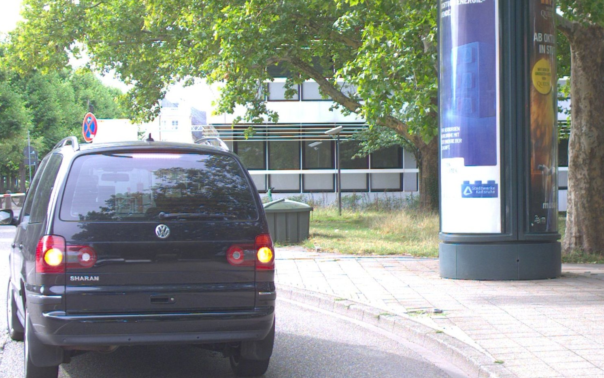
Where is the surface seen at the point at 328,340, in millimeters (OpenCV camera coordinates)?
(242, 1347, 12434)

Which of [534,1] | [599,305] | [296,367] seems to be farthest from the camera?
[534,1]

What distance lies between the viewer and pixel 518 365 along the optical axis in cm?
1007

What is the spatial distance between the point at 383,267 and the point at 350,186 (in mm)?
37616

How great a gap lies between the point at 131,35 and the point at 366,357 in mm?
26116

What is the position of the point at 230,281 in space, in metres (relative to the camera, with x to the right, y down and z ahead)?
(-0.47, 0.60, 9.06)

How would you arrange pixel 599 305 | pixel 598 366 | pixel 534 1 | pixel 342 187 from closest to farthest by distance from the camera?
1. pixel 598 366
2. pixel 599 305
3. pixel 534 1
4. pixel 342 187

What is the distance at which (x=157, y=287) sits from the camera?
29.5 feet

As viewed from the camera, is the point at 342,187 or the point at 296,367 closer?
the point at 296,367

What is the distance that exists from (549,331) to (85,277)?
466 cm

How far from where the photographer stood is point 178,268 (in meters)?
9.07

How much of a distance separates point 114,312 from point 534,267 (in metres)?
8.87

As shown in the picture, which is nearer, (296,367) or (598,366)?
(598,366)

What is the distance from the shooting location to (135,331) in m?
8.94

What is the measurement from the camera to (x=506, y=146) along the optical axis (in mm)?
16850

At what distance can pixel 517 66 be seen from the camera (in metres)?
16.8

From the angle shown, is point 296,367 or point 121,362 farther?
point 296,367

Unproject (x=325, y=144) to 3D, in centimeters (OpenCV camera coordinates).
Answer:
(102, -194, 6111)

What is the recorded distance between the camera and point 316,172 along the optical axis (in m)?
56.8

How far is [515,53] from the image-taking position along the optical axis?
661 inches

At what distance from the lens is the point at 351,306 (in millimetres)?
14588

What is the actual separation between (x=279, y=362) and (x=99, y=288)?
1.47 meters

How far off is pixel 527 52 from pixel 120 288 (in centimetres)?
905
